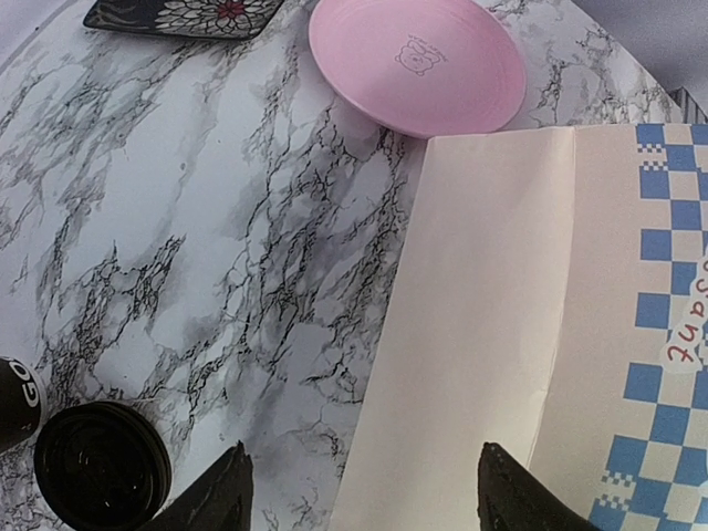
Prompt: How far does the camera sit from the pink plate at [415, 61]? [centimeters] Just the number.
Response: 29.6

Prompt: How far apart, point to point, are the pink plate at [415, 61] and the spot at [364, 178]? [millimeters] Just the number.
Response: 129

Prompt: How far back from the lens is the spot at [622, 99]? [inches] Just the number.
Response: 13.9

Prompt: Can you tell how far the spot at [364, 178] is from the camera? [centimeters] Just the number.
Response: 27.6

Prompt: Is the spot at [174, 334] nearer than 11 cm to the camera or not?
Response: no

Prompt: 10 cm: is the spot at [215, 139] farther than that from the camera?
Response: yes

